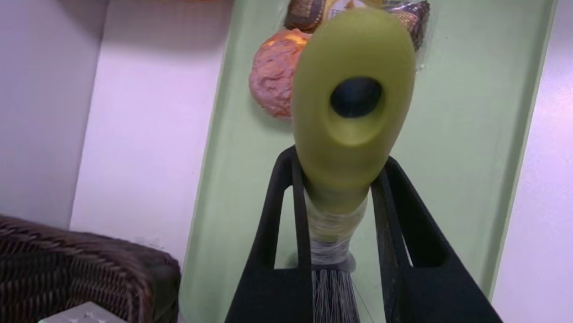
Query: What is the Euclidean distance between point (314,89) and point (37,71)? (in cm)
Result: 36.6cm
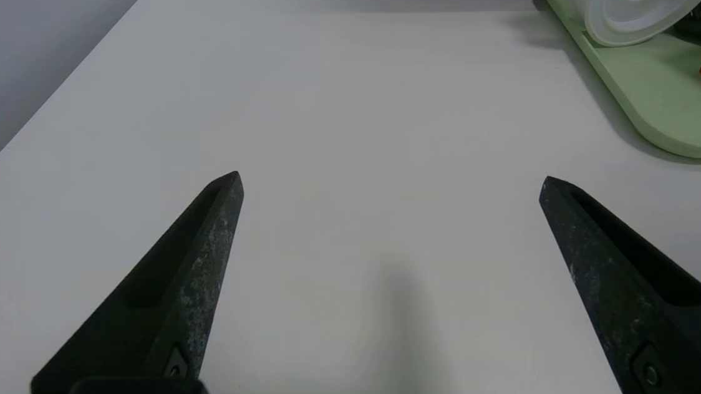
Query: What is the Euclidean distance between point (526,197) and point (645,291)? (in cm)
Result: 15.4cm
